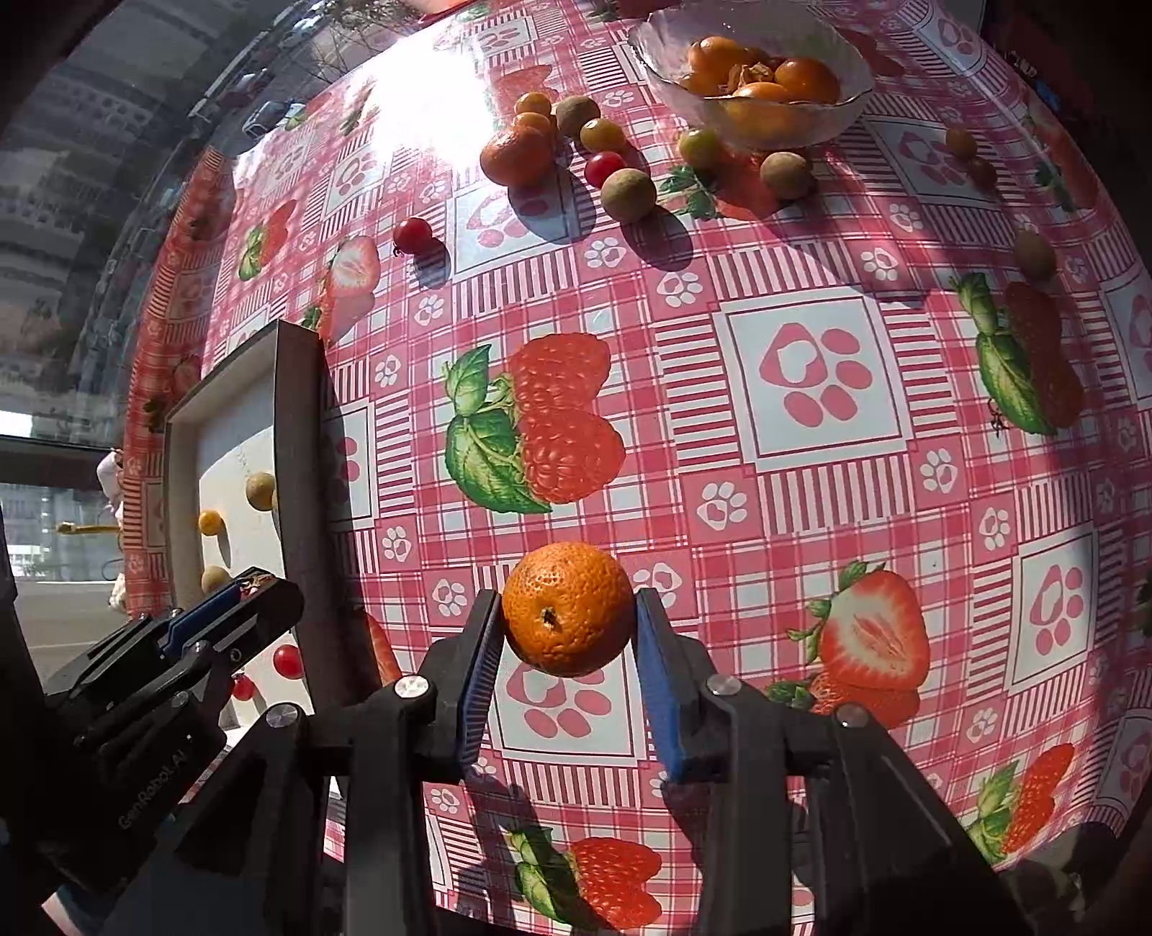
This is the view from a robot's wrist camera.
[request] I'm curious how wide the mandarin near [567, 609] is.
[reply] 3.3cm
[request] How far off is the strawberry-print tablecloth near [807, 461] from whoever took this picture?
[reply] 15.3cm
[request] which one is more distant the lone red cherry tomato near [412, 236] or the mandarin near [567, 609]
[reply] The lone red cherry tomato
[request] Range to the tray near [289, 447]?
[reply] 21.6cm
